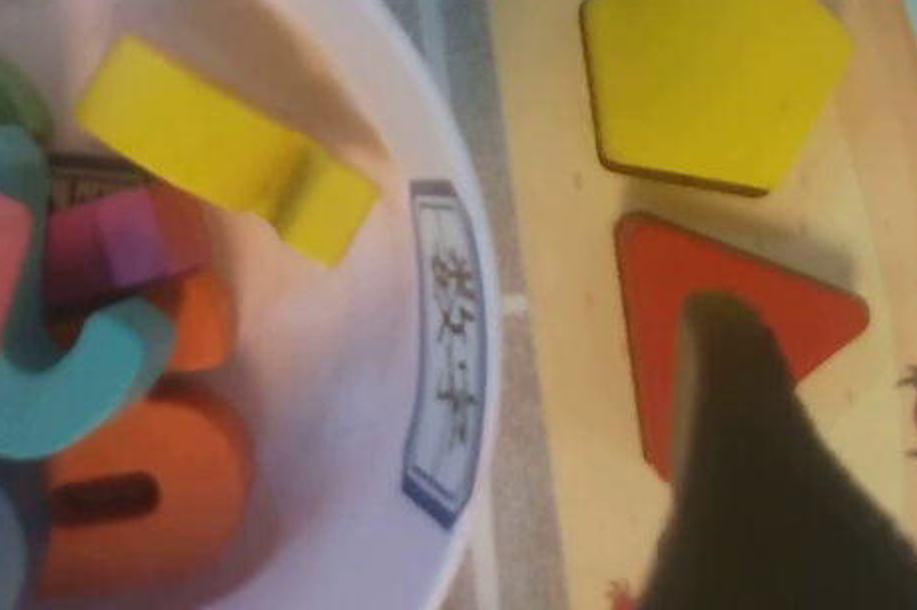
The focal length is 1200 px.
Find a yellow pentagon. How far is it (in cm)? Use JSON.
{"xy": [718, 62], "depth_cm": 16.5}
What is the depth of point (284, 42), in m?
0.159
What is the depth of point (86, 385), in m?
0.151
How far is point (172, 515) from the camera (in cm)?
16.3
